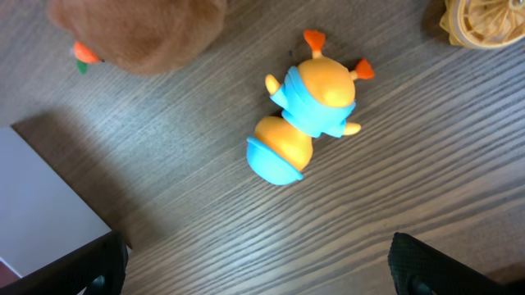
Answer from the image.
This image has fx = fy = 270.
Question: From the tips of the fingers, how far forward along the approach axis is the brown plush toy at column 146, row 35?
[A] 17.0 cm
[B] 8.4 cm
Answer: [B]

Question: From the tips of the fingers, how far forward along the approach axis is the yellow toy at column 314, row 97?
[A] 10.3 cm
[B] 5.2 cm
[C] 2.7 cm
[D] 20.3 cm
Answer: [A]

Question: sideways move needed to align with the yellow toy at column 314, row 97?
[A] 3.6 cm right
[B] 3.6 cm left
Answer: [A]

Question: As seen by the hand camera, should the hand move up or down to line up on the yellow toy at column 314, row 97?
[A] up
[B] down
Answer: [A]

Question: Along the hand's up/down axis, how far is the brown plush toy at column 146, row 35 from the gripper's pointing line?
[A] 6.6 cm down
[B] 6.6 cm up
Answer: [B]

Question: With respect to the gripper, is the brown plush toy at column 146, row 35 located on the left or on the right?
[A] right
[B] left
Answer: [B]

